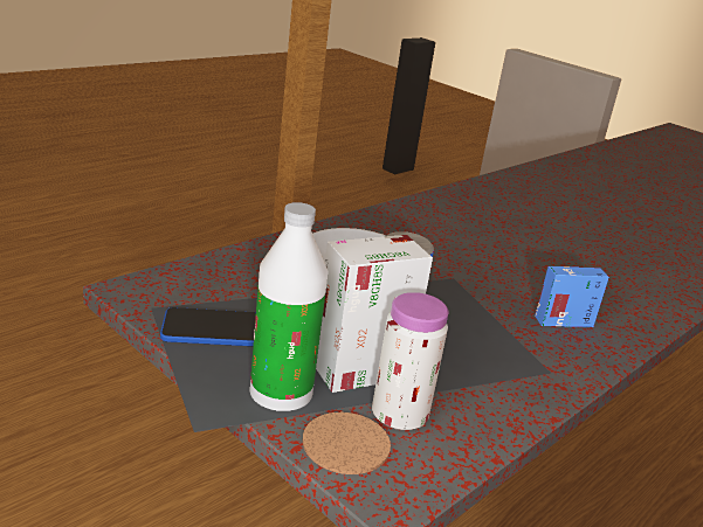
what's the gap in depth from the bottle near (289,314) to point (254,297)
(Unit: cm) -> About 26.0 centimeters further away.
How much distance separates the camera from the coaster near (346,443)? (Unit: cm) -> Estimated at 78.0 centimeters.
From where this photo was taken, how far away is the jar near (409,360)? (Unit: cm) -> 76.8 centimeters, roughly.
